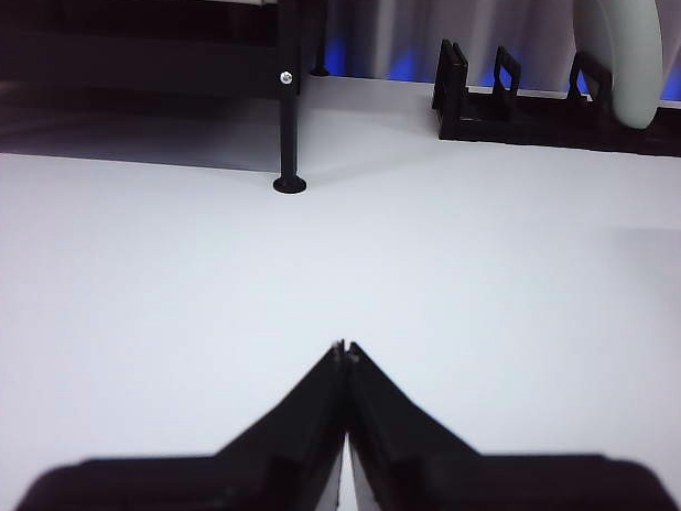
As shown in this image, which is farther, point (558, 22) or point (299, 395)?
point (558, 22)

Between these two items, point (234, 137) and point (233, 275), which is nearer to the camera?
point (233, 275)

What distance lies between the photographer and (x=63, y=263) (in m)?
0.32

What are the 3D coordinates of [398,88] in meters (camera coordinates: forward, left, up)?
(0.673, -0.078, 0.224)

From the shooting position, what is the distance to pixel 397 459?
0.235ft

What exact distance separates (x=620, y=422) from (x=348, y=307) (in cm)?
15.0

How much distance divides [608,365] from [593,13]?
0.39 metres

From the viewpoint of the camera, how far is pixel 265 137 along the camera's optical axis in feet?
1.65

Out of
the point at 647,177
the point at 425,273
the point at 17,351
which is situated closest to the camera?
the point at 17,351

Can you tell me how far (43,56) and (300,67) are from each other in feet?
0.57

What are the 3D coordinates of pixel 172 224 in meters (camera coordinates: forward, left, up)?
(0.362, 0.121, 0.023)

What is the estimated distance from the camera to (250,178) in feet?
1.40

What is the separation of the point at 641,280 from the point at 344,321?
0.21 meters

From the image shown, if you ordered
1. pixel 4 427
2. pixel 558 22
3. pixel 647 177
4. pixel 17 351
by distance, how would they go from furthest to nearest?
pixel 558 22 → pixel 647 177 → pixel 17 351 → pixel 4 427

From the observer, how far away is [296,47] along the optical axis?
0.35 m

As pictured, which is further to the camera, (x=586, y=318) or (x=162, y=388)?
(x=586, y=318)

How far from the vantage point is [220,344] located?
10.56 inches

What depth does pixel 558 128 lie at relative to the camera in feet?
1.69

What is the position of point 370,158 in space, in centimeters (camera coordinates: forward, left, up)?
(47.7, -2.9, 9.3)

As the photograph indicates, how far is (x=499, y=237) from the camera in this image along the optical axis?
0.37m

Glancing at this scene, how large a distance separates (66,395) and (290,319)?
11.5 centimetres

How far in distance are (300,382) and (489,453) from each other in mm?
151

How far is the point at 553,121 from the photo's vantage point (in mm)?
530
